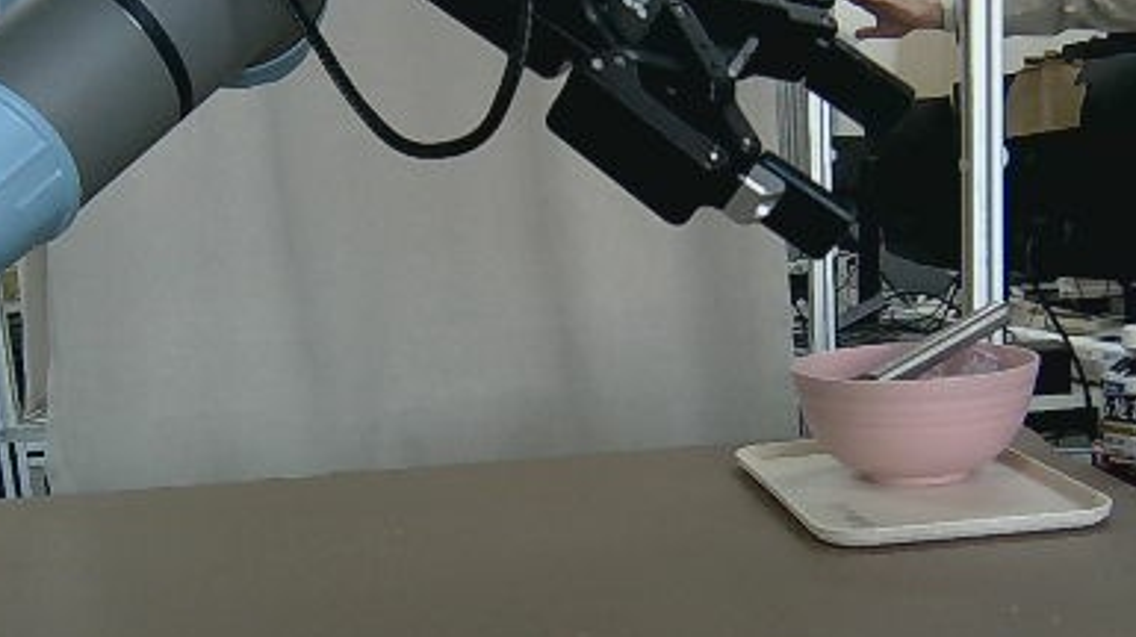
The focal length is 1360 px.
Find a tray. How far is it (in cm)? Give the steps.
Location: (1013, 496)
Edges: (769, 490), (1111, 505)
Size in pixels = √((1111 − 769)² + (505 − 490)²) = 342 px
Physical size ≈ 25.0 cm
Distance = focal length × physical size / size in pixels = 1360 × 25.0 / 342 = 99.4 cm
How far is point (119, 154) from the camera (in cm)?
51.4
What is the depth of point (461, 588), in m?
0.95
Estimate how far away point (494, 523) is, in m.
1.11
